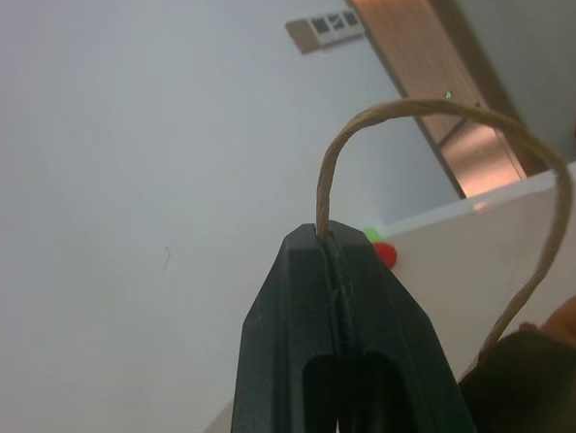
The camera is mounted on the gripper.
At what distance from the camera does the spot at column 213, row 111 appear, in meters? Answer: 0.812 meters
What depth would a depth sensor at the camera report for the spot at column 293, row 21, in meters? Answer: 1.015 meters
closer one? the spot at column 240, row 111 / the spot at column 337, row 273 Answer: the spot at column 337, row 273
